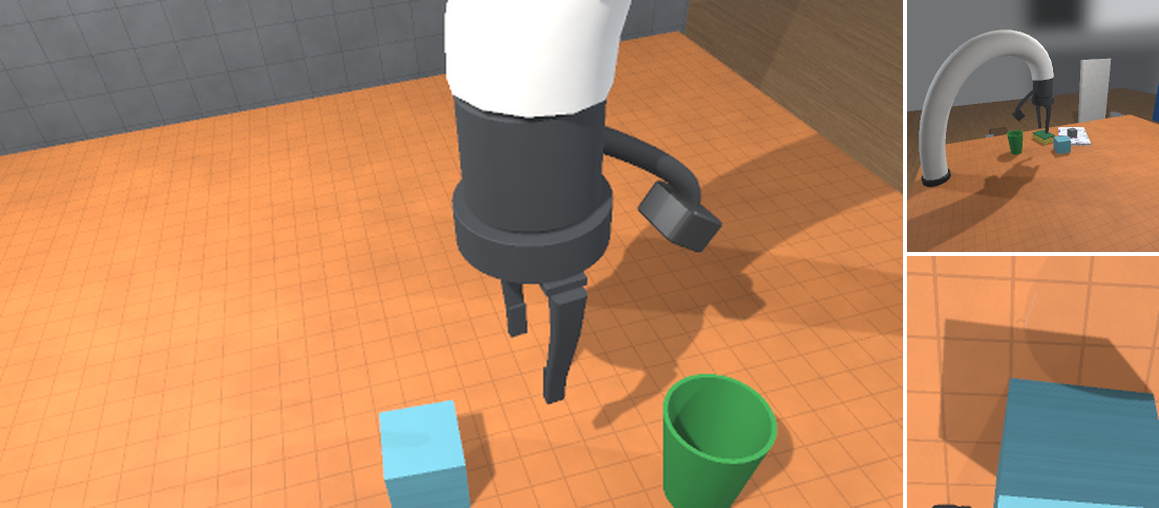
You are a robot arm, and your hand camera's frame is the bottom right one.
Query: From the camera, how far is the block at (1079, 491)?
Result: The depth is 19.1 centimetres.
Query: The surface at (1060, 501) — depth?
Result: 18.7 centimetres.
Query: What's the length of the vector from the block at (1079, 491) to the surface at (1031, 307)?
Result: Approximately 6.3 centimetres.
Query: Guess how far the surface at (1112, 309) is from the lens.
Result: Roughly 20.7 centimetres from the viewpoint.
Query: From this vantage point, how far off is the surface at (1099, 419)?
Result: Approximately 21.6 centimetres.
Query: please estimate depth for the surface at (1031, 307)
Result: It's roughly 20.8 centimetres from the lens.
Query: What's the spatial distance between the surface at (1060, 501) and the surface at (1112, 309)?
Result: Straight line: 6.6 centimetres.
